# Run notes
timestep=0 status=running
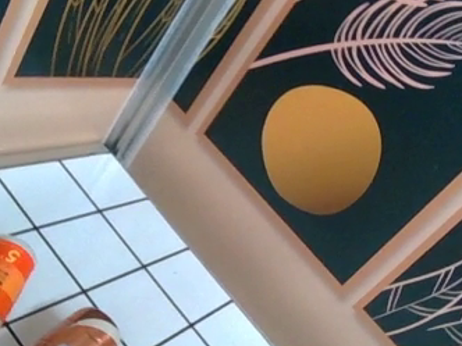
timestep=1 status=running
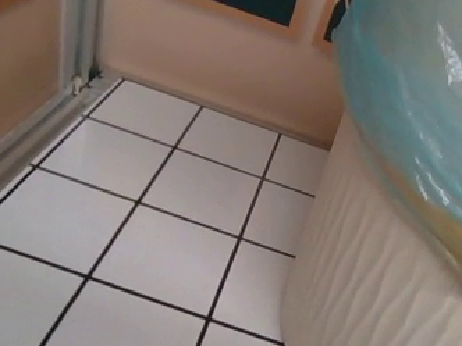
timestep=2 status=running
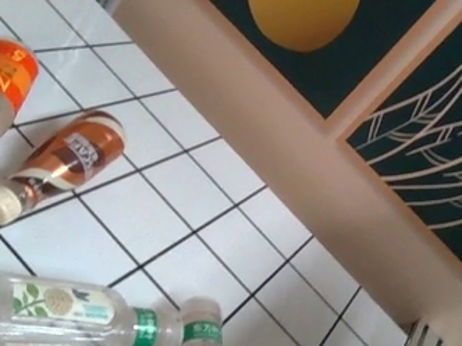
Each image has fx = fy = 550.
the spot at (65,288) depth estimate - 434 millimetres
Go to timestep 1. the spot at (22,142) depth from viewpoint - 562 millimetres
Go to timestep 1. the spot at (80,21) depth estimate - 672 millimetres
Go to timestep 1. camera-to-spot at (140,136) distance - 600 millimetres
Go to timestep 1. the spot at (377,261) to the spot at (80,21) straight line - 507 millimetres
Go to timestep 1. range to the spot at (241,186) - 571 millimetres
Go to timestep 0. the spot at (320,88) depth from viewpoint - 729 millimetres
